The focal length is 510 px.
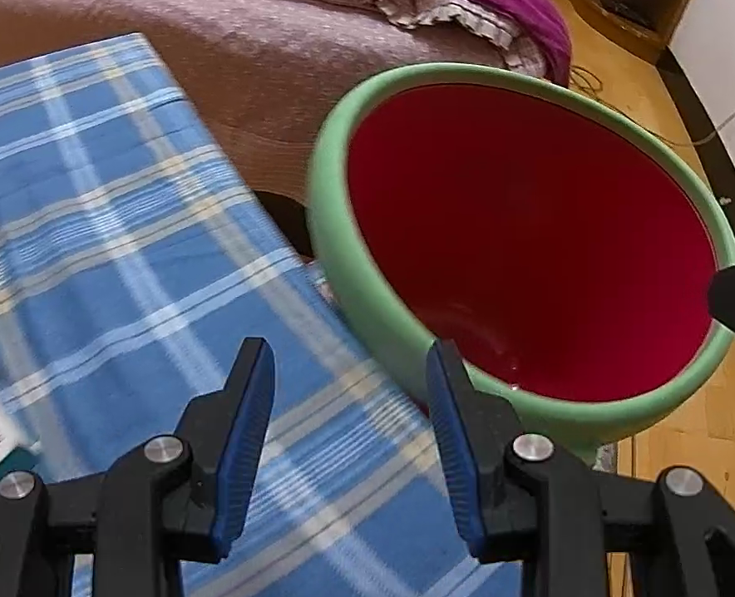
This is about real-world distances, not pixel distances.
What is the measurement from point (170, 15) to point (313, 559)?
676 millimetres

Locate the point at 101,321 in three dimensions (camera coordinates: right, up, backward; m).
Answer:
(-0.111, -0.013, -0.195)

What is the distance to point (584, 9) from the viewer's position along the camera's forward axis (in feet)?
6.651

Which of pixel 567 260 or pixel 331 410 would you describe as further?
pixel 567 260

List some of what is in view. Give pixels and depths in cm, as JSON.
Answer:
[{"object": "blue-and-white checked woven tablecloth", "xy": [97, 254], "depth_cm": 21.3}]

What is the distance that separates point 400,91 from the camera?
0.285 meters

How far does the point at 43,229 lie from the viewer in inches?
8.36

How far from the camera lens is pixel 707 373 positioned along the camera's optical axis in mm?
203

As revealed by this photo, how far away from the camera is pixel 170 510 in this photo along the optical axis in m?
0.072

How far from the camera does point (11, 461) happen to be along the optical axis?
12.4 centimetres

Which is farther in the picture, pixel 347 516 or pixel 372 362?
pixel 372 362

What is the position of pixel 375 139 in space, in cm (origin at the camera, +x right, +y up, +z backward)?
(0.5, 9.1, -28.5)

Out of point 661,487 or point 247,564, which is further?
point 247,564

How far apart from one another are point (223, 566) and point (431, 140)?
0.284 meters

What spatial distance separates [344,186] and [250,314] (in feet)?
0.229

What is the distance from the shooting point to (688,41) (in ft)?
5.394

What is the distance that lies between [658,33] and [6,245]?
254.2cm

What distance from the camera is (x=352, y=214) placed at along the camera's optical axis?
217 millimetres
